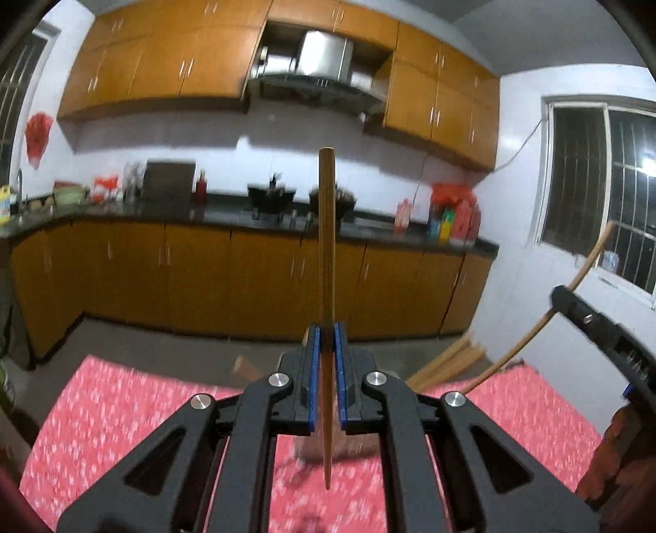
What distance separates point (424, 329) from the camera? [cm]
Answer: 181.4 centimetres
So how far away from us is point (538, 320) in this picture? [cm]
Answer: 128.8 centimetres
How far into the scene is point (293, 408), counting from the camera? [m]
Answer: 0.069 metres
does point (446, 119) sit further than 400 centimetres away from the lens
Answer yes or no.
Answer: no
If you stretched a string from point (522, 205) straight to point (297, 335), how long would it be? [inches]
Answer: 76.0 inches
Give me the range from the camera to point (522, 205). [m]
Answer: 1.487 metres
